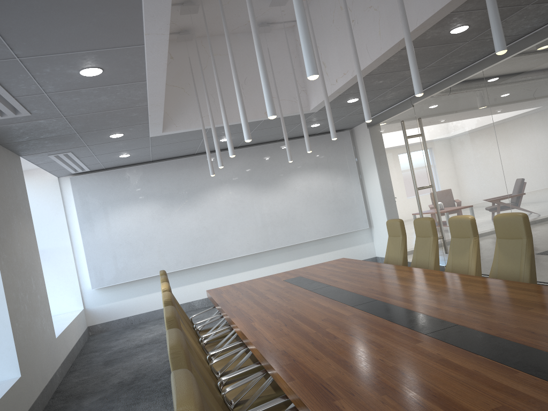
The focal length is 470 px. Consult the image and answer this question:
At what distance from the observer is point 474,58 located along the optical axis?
696 cm

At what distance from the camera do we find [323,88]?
6002 mm

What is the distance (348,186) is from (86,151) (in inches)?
246

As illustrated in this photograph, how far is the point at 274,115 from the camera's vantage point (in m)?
3.72

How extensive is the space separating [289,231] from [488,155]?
5.09m

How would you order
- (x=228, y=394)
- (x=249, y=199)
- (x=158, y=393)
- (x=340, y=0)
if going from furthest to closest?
(x=249, y=199) > (x=340, y=0) > (x=158, y=393) > (x=228, y=394)

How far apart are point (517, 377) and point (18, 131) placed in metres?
5.98

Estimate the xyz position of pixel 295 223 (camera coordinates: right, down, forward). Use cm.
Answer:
(52, 44, 1135)

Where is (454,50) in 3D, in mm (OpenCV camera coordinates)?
(2379, -2053, 6268)

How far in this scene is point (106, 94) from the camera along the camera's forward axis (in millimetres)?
5181

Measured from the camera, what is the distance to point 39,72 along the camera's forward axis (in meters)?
4.17

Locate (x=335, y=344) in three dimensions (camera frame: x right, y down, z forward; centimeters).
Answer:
(43, 98, 336)

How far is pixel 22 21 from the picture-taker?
3.21m

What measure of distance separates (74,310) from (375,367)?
8997mm

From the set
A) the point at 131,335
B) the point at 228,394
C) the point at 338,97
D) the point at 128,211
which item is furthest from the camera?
the point at 128,211

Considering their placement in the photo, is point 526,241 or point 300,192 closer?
point 526,241

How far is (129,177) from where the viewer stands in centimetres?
1048

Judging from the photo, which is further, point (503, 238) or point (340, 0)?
point (340, 0)

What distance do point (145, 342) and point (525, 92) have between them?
24.1ft

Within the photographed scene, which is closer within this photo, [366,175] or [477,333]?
[477,333]

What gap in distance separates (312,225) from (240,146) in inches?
100

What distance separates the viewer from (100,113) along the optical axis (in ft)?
19.3

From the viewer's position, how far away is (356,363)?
291cm
